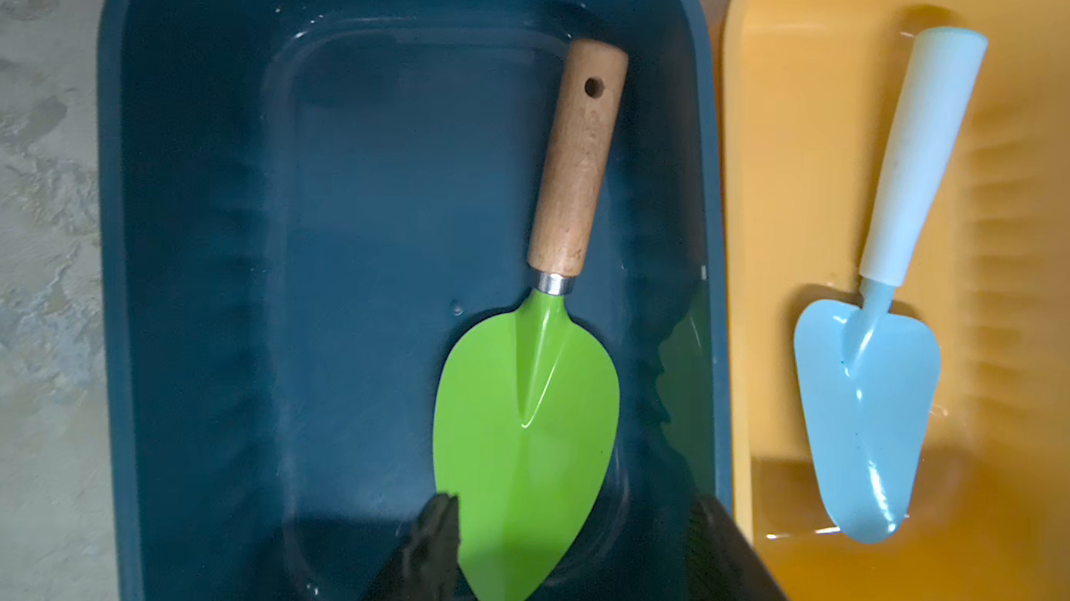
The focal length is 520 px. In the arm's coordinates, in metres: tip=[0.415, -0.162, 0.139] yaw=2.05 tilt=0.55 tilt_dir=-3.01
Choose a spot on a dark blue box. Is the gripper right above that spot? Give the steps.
Dark blue box: at (184, 180)
Where the gripper would land: (528, 381)
Offset right in the image ≈ -0.104 m
Offset up in the image ≈ 0.066 m
Image right, in the arm's axes = (cos(yaw), sin(yaw)) = (cos(2.05), sin(2.05)) = (-0.461, 0.887)
Image up, in the arm's axes = (-sin(yaw), cos(yaw)) = (-0.887, -0.461)
Move = offset right × image right + offset up × image up = -0.104 × (-0.461, 0.887) + 0.066 × (-0.887, -0.461) = (-0.011, -0.123) m
Goal = tip + move = (0.415, -0.162) + (-0.011, -0.123) = (0.404, -0.285) m
Distance to move = √((-0.011)² + (-0.123)²) = 0.123 m
Lined up (within 0.02 m)? 0.123 ≥ 0.02, so no
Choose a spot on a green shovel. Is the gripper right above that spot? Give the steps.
Green shovel: at (528, 419)
Where the gripper would land: (528, 381)
Offset right in the image ≈ 0.001 m
Offset up in the image ≈ -0.014 m
Image right, in the arm's axes = (cos(yaw), sin(yaw)) = (cos(2.05), sin(2.05)) = (-0.461, 0.887)
Image up, in the arm's axes = (-sin(yaw), cos(yaw)) = (-0.887, -0.461)
Move = offset right × image right + offset up × image up = 0.001 × (-0.461, 0.887) + (-0.014) × (-0.887, -0.461) = (0.012, 0.007) m
Goal = tip + move = (0.415, -0.162) + (0.012, 0.007) = (0.427, -0.155) m
Distance to move = √(0.012² + 0.007²) = 0.014 m
Lined up (within 0.02 m)? 0.014 < 0.02, so yes
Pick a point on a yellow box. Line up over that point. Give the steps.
Yellow box: at (1064, 258)
Where the gripper would land: (528, 381)
Offset right in the image ≈ 0.214 m
Offset up in the image ≈ 0.043 m
Image right, in the arm's axes = (cos(yaw), sin(yaw)) = (cos(2.05), sin(2.05)) = (-0.461, 0.887)
Image up, in the arm's axes = (-sin(yaw), cos(yaw)) = (-0.887, -0.461)
Move = offset right × image right + offset up × image up = 0.214 × (-0.461, 0.887) + 0.043 × (-0.887, -0.461) = (-0.137, 0.170) m
Goal = tip + move = (0.415, -0.162) + (-0.137, 0.170) = (0.278, 0.008) m
Distance to move = √((-0.137)² + 0.170²) = 0.218 m
Lined up to begin with (within 0.02 m)? 0.218 ≥ 0.02, so no
